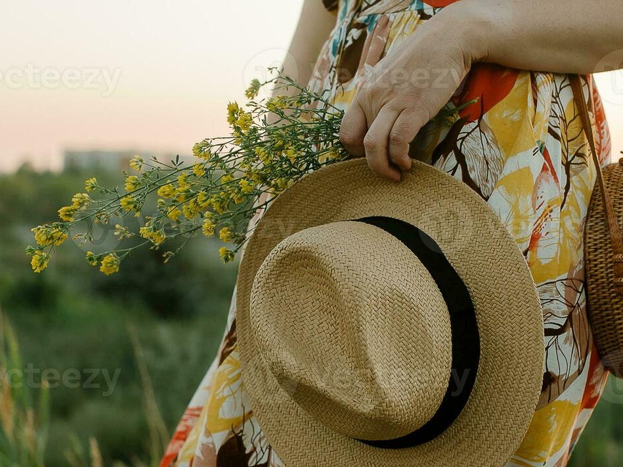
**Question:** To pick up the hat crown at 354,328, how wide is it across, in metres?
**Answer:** about 0.19 metres

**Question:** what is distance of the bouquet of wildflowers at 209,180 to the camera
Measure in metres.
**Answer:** about 1.10 metres

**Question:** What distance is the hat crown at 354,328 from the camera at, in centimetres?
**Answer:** about 96 centimetres

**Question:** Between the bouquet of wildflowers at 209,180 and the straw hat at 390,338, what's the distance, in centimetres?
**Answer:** about 26 centimetres

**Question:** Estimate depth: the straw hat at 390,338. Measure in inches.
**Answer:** about 38 inches

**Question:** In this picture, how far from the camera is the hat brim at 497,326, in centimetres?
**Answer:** about 97 centimetres

